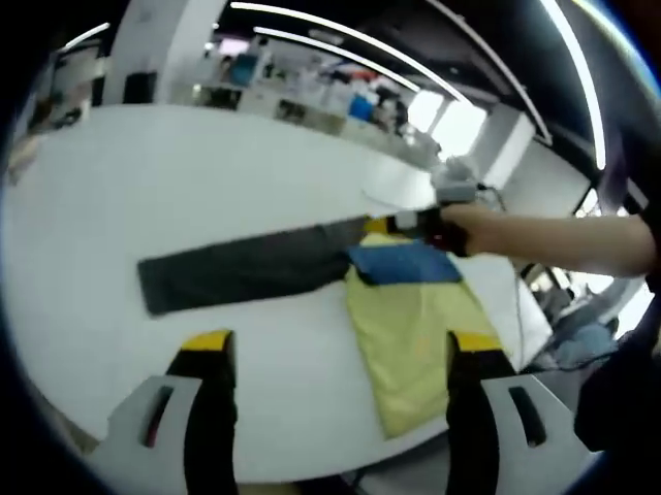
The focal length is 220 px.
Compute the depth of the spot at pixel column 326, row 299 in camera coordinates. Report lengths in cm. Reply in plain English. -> The spot at pixel column 326, row 299 sits 30.2 centimeters from the camera.
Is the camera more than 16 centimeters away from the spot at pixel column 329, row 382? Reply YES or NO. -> YES
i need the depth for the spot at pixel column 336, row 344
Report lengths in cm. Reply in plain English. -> In camera coordinates, the spot at pixel column 336, row 344 has a depth of 25.4 centimeters.
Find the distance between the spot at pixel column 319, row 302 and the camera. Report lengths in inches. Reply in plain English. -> Relative to the camera, the spot at pixel column 319, row 302 sits at a depth of 11.5 inches.
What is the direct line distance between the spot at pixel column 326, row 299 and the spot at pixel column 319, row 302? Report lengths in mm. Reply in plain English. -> From the spot at pixel column 326, row 299 to the spot at pixel column 319, row 302 it is 13 millimeters.
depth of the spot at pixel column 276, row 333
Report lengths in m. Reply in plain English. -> Measured from the camera, the spot at pixel column 276, row 333 is 0.235 meters away.
